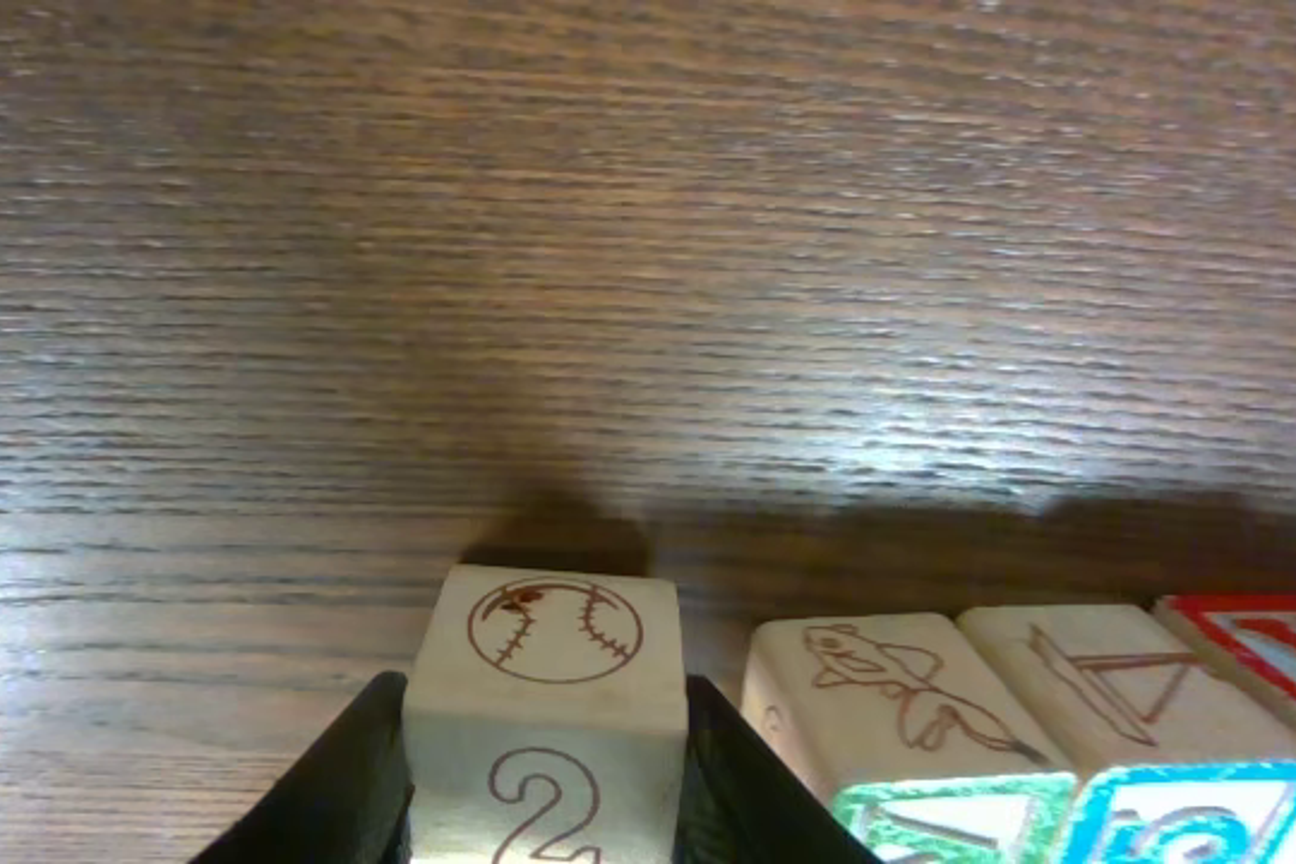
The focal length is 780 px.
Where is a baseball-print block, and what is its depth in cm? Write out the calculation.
Position in the image: (548, 706)
Opposite edges: (404, 715), (685, 715)
Size in pixels = 685 - 404 = 281 px
Actual size ~ 2.9 cm
Depth = focal length * actual size / size in pixels = 780 * 2.9 / 281 = 8.0 cm
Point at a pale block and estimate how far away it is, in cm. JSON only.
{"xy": [1194, 764], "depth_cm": 8.8}
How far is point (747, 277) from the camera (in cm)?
9.4
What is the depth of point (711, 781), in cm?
7.2
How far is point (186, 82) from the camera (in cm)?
8.2
